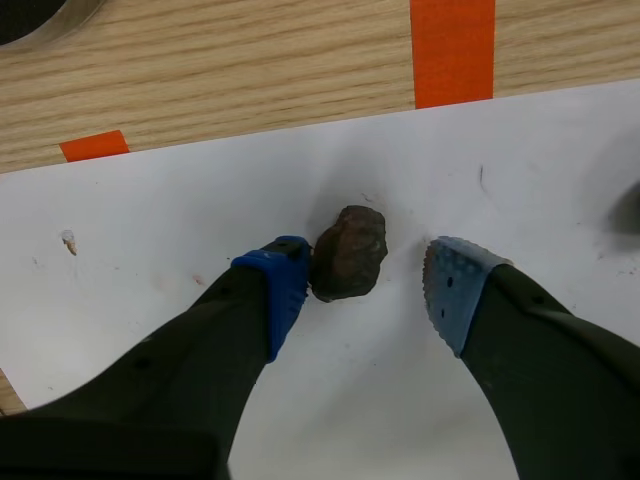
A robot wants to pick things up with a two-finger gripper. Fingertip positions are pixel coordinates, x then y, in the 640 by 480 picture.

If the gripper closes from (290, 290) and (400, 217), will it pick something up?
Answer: No

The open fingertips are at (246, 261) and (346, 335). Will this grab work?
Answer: No

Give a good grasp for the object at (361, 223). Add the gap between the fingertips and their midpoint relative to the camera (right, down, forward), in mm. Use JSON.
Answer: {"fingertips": [[285, 217], [395, 290]], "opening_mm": 41, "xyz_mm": [6, 2, 120]}

